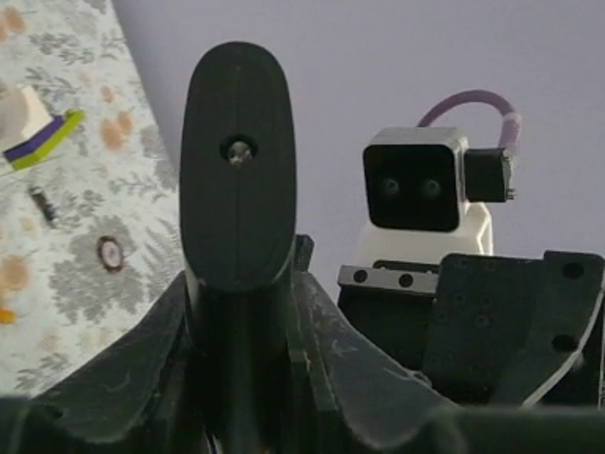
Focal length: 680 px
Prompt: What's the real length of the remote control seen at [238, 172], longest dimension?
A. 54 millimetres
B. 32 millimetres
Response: B

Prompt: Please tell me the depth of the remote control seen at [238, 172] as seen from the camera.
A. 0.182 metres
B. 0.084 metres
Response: B

